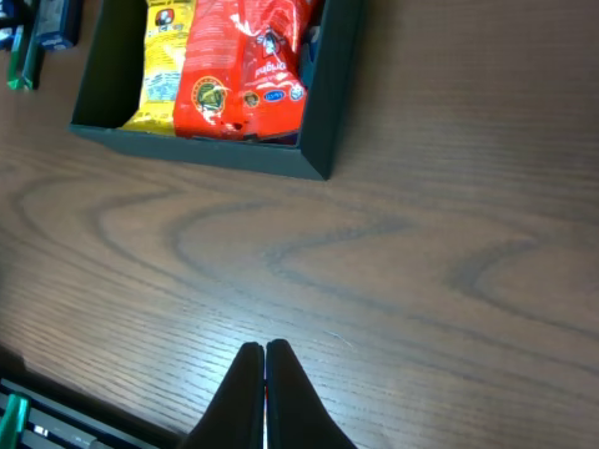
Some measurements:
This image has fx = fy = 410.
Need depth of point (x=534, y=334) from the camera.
The camera is 273 mm from point (x=534, y=334).
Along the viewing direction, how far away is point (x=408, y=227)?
Point (x=408, y=227) sits about 302 mm away.
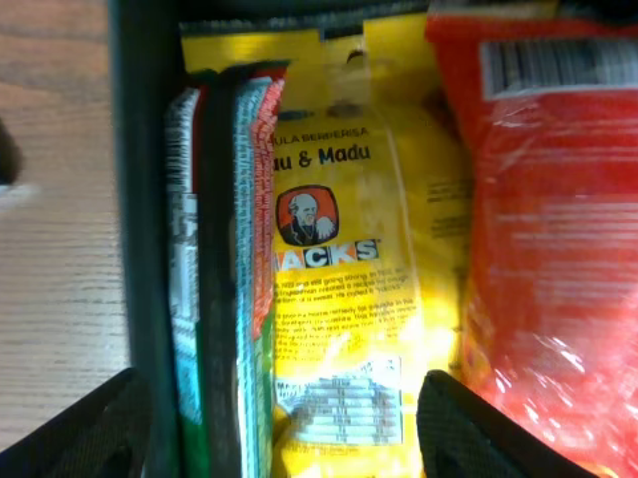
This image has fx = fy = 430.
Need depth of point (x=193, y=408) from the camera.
The camera is 119 mm from point (x=193, y=408).
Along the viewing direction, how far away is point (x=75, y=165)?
Point (x=75, y=165) sits about 162 mm away.
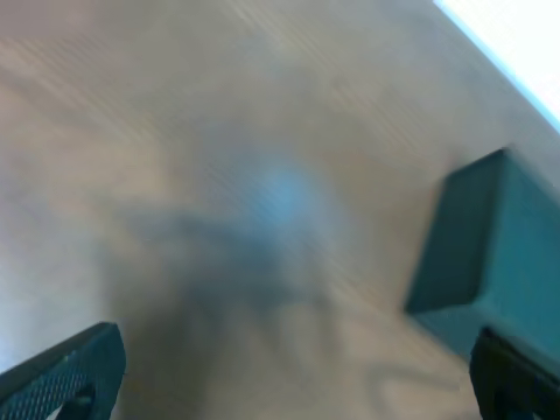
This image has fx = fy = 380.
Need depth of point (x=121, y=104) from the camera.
The camera is 278 mm from point (x=121, y=104).
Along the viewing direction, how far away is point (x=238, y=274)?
Point (x=238, y=274) sits about 275 mm away.
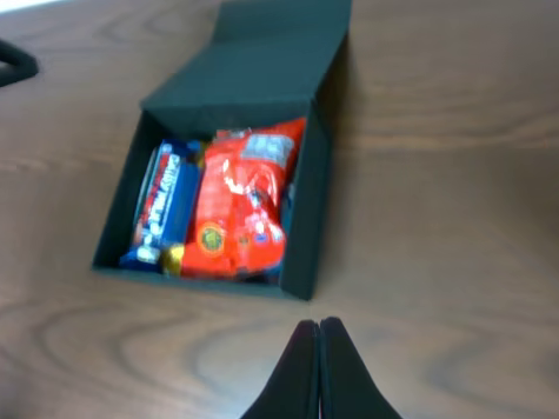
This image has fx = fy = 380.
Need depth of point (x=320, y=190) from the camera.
The camera is 382 mm from point (x=320, y=190).
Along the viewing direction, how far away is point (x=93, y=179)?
Point (x=93, y=179) sits about 527 mm away.
